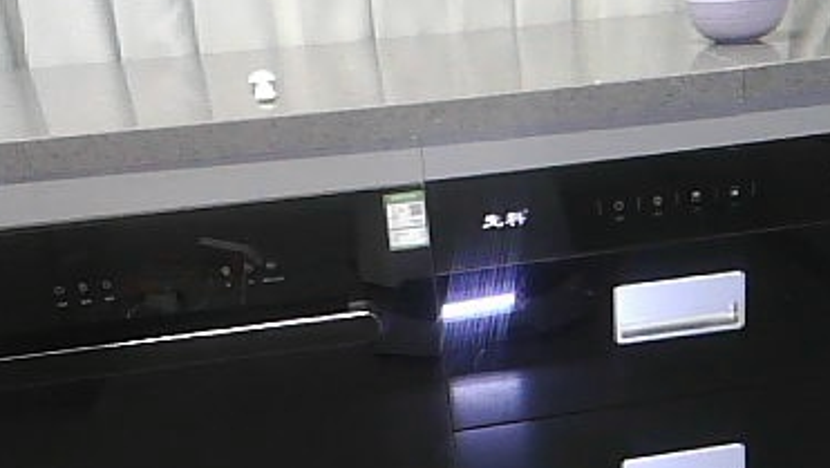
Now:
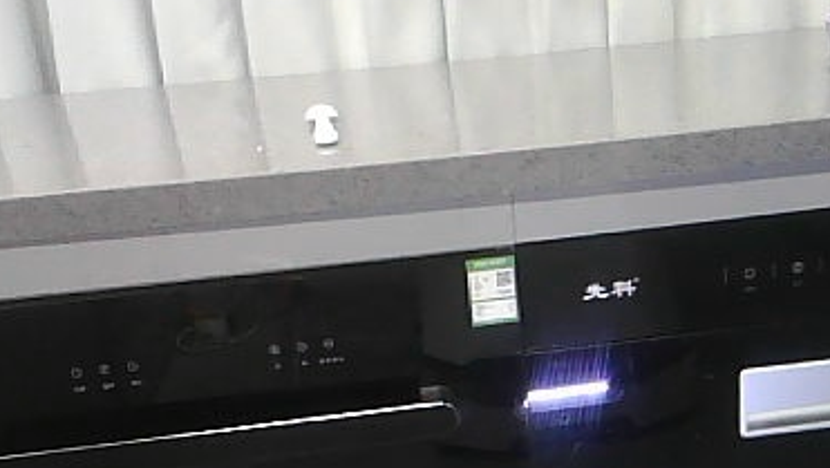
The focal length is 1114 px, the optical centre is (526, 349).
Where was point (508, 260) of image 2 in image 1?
[419, 195]
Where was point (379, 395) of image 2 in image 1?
[312, 307]
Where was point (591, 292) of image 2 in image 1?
[489, 221]
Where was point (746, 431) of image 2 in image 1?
[620, 338]
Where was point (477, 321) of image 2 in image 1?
[394, 246]
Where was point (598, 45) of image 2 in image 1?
[507, 26]
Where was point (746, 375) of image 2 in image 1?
[619, 291]
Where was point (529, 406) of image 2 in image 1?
[443, 317]
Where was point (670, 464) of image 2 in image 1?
[559, 368]
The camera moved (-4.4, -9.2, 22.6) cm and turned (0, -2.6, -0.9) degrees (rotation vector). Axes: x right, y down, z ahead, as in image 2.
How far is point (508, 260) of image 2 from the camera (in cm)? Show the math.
Match in image 1: (419, 195)
Lens distortion: small
Corrected for the turn = (419, 195) rotated by (0, 2.6, 0.9) degrees = (472, 194)
Parallax in y = 194 - 260 = -66 px
Pixels from centre = 194 - 349 = -155 px
Depth = (focal length * move down - pixels from centre * move ahead) / parallax = (1114 * (-9.2) - (-155) * 22.6) / (-66) = (-10248.8 - (-3503)) / (-66) = -6745.8 / (-66) = 102.2 cm
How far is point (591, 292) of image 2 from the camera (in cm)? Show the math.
Match in image 1: (489, 221)
Lens distortion: small
Corrected for the turn = (489, 221) rotated by (0, 2.6, 0.9) degrees = (542, 221)
Parallax in y = 221 - 292 = -71 px
Pixels from centre = 221 - 349 = -128 px
Depth = (focal length * move down - pixels from centre * move ahead) / parallax = (1114 * (-9.2) - (-128) * 22.6) / (-71) = (-10248.8 - (-2892.8)) / (-71) = -7356 / (-71) = 103.6 cm
